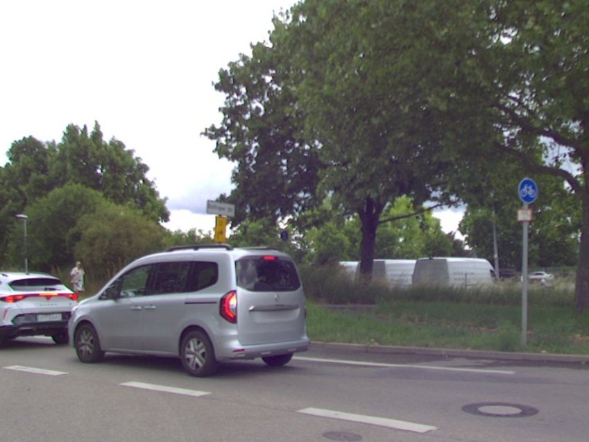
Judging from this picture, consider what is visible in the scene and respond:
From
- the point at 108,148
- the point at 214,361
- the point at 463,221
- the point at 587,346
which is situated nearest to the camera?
the point at 214,361

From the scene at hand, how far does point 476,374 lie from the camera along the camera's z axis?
31.7ft

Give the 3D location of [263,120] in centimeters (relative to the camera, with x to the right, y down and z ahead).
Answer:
(-114, -373, 2684)

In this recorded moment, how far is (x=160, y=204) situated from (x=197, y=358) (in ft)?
114

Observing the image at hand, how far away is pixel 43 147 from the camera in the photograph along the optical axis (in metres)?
45.3

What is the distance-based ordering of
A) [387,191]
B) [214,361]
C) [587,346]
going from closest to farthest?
[214,361], [587,346], [387,191]

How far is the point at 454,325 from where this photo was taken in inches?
627

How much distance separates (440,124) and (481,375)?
23.1ft

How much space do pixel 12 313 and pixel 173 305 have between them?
16.8ft

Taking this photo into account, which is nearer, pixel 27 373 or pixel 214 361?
pixel 214 361

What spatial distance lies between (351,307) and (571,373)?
24.7 feet

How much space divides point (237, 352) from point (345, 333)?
552cm

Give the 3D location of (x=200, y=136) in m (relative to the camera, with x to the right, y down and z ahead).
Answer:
(-3.87, -3.42, 29.28)

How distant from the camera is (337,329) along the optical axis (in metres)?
14.5

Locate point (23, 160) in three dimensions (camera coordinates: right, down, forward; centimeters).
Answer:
(-1630, -352, 4294)

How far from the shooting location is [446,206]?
101 feet

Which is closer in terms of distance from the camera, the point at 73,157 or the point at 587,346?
the point at 587,346

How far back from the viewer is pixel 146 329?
1037 centimetres

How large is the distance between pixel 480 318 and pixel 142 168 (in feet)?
96.2

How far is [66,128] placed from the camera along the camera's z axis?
138ft

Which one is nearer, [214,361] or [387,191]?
[214,361]

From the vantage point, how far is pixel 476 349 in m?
11.7

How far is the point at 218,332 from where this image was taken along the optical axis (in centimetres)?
939
